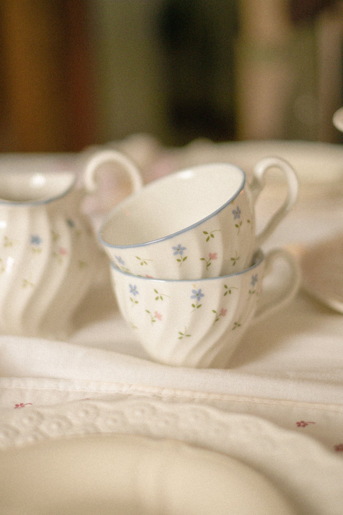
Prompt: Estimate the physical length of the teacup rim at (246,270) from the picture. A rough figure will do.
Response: 0.08 metres

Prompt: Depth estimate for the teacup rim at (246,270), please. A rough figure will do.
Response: 0.36 metres

